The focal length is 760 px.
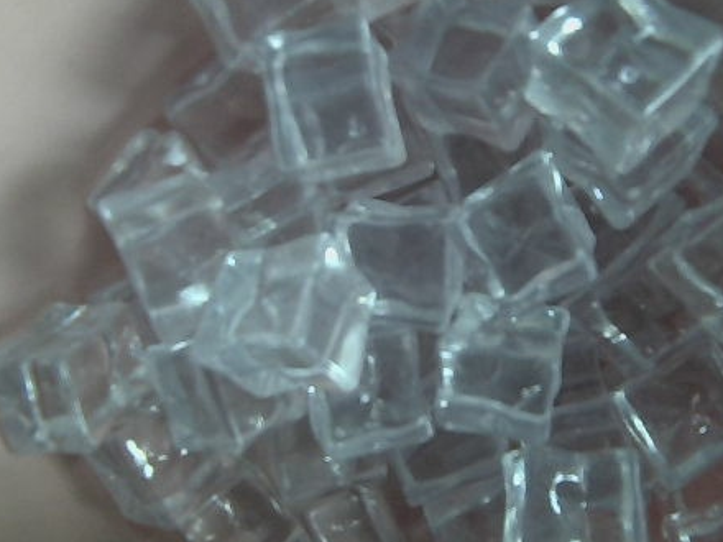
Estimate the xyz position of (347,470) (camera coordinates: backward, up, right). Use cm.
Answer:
(-16.4, -4.3, -0.3)

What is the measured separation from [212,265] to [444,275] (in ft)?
0.14

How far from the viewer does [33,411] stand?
0.484 ft

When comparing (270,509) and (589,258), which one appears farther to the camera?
(270,509)

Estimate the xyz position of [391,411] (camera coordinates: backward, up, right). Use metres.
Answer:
(-0.154, -0.028, 0.006)

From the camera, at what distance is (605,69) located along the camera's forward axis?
122 millimetres

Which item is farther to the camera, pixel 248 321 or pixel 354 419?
pixel 354 419

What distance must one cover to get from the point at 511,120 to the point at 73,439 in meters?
0.10

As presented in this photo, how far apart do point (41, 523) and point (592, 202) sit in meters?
0.12

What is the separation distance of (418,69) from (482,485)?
89 mm

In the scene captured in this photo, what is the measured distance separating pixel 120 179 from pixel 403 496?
0.09 metres

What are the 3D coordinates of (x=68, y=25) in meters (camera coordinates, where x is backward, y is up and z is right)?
(-0.133, 0.042, -0.050)

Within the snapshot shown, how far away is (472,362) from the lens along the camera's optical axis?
14.8 centimetres

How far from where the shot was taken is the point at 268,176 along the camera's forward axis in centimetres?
14.1

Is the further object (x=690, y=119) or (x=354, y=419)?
(x=354, y=419)

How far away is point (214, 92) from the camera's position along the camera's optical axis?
0.498 ft

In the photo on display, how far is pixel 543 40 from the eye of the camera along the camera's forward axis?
0.412ft

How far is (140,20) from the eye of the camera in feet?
0.48

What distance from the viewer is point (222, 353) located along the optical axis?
0.428ft

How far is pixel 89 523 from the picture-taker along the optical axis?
6.40 inches

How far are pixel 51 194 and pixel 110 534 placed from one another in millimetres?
72
